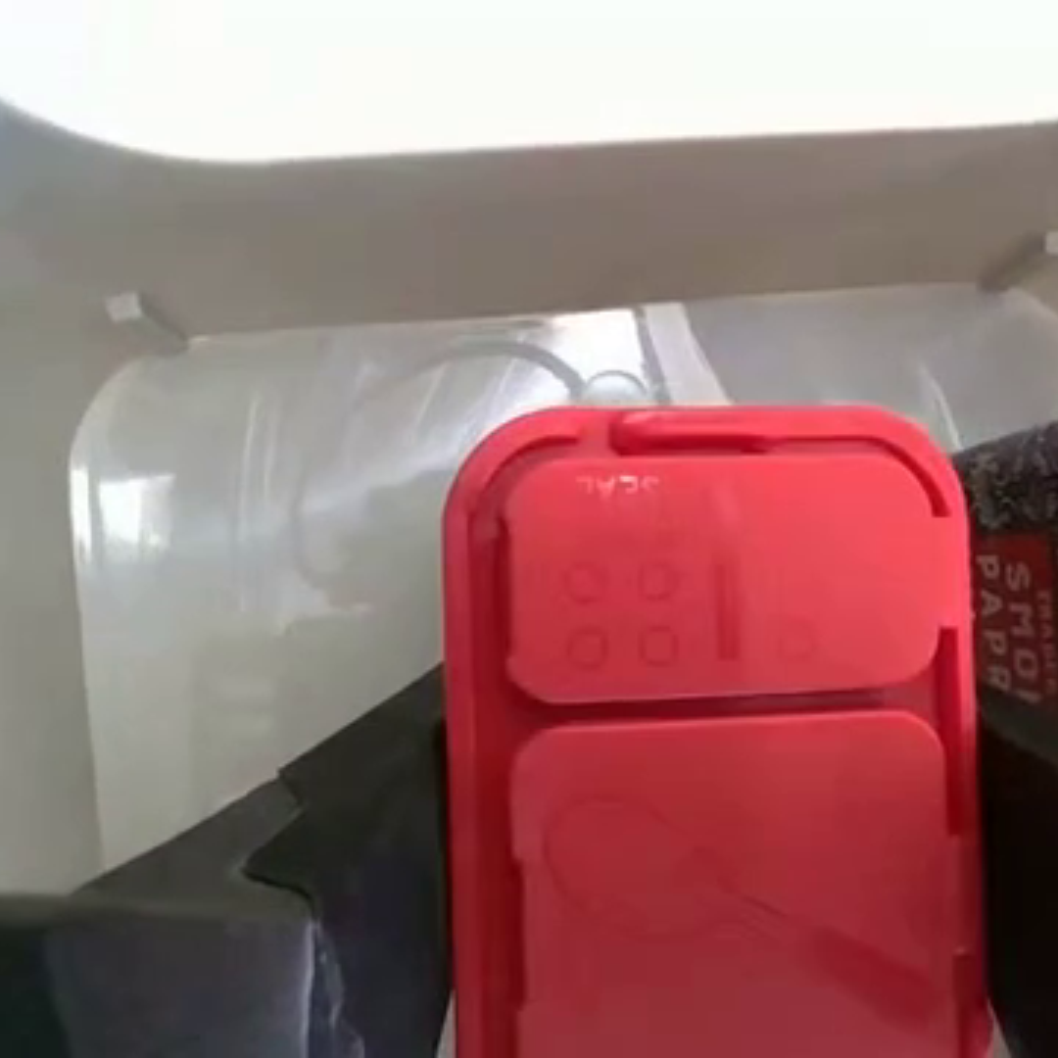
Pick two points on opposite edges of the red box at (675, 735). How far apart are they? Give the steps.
Actual size ~ 4.6 cm
Opposite edges: (448, 738), (974, 732)
Size in pixels = sqrt((974 - 448)**2 + (738 - 732)**2) = 526 px
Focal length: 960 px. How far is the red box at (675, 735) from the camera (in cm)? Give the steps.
Distance from the camera = focal length * actual size / size in pixels = 960 * 4.6 / 526 = 8.4 cm
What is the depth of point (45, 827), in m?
0.15
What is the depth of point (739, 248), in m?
0.15
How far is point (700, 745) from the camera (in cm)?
8.1
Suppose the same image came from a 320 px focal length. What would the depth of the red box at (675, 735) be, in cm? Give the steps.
Distance from the camera = focal length * actual size / size in pixels = 320 * 4.6 / 526 = 2.8 cm
